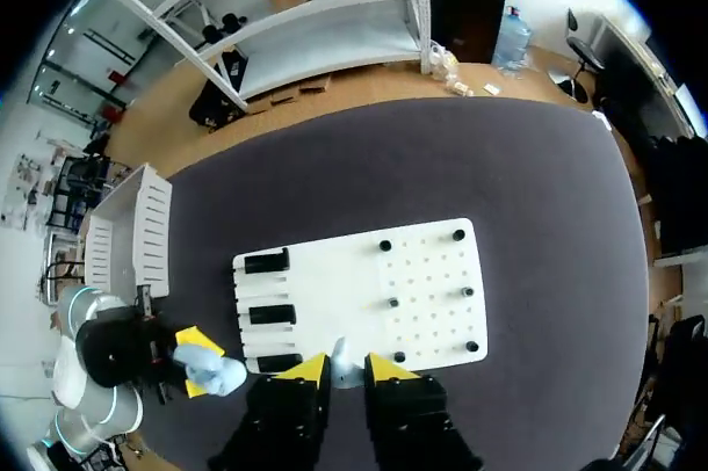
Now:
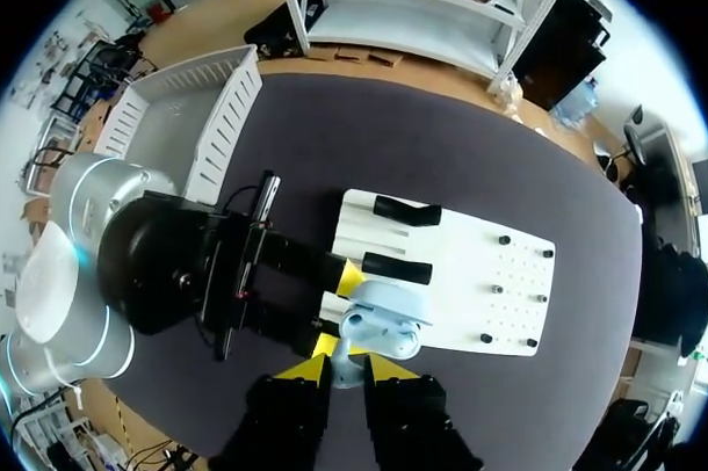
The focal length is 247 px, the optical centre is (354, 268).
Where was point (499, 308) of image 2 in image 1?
[408, 320]
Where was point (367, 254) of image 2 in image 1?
[250, 309]
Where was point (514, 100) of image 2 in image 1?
[450, 69]
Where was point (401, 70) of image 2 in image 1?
[334, 90]
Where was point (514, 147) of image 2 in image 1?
[386, 133]
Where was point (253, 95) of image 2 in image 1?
[167, 199]
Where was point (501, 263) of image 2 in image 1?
[393, 271]
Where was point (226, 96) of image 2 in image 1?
[139, 215]
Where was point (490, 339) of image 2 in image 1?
[405, 357]
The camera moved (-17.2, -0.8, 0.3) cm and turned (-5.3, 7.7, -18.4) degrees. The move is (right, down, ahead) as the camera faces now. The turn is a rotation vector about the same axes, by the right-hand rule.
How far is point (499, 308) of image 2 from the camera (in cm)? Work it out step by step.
Match in image 1: (408, 320)
Lens distortion: too large to triangulate
Depth by eye ~ 26.0 cm
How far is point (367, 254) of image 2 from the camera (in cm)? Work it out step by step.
Match in image 1: (250, 309)
Lens distortion: too large to triangulate
Depth by eye ~ 24.3 cm
